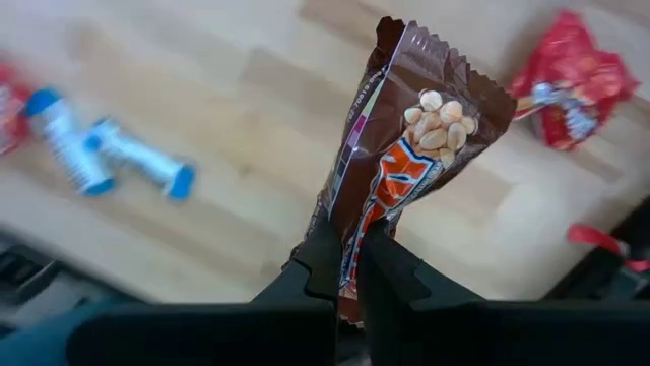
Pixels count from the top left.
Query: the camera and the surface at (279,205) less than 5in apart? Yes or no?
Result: no
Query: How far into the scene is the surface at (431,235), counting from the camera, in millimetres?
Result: 265mm
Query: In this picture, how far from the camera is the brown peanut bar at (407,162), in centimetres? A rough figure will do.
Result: 8cm
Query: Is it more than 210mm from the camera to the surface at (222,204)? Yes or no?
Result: yes
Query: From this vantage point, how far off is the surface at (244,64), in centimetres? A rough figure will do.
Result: 24cm
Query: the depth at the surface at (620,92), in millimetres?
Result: 195mm
